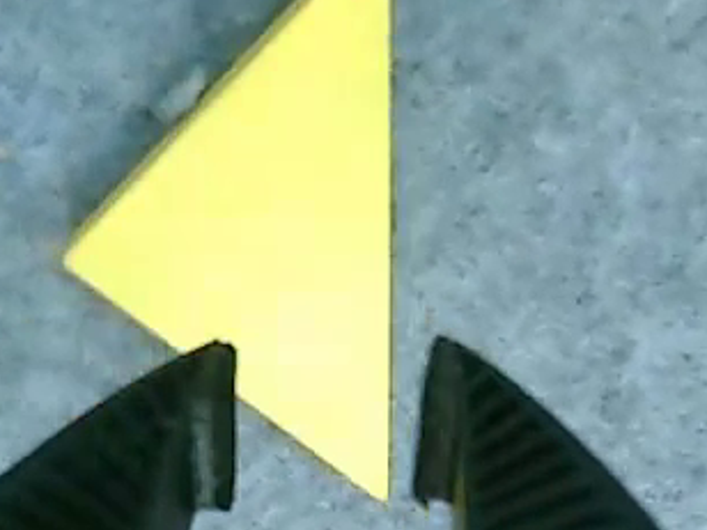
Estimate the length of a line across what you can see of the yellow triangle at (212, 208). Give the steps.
Real size ≈ 4.4 cm
Edge pixels: (100, 207), (394, 210)
Apparent size = sqrt((394 - 100)^2 + (210 - 207)^2) = 294 px
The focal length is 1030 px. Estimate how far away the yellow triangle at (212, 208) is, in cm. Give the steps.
Depth = focal length * real size / apparent size = 1030 * 4.4 / 294 = 15.4 cm
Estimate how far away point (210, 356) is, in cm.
11.7
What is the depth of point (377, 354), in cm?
16.5
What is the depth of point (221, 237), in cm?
15.6
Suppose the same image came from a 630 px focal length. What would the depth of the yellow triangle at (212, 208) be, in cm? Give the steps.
Depth = focal length * real size / apparent size = 630 * 4.4 / 294 = 9.4 cm
